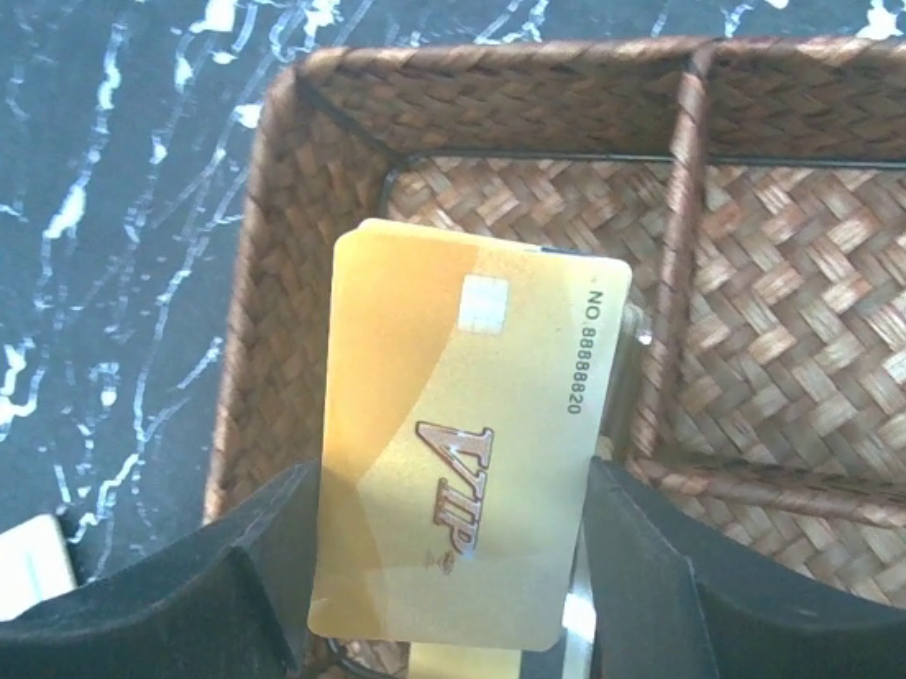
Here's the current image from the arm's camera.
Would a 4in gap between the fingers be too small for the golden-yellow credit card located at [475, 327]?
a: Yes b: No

b: No

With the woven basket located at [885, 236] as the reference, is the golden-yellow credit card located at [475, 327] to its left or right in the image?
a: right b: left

b: left

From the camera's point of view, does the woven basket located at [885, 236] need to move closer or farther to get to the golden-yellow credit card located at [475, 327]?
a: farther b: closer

b: closer

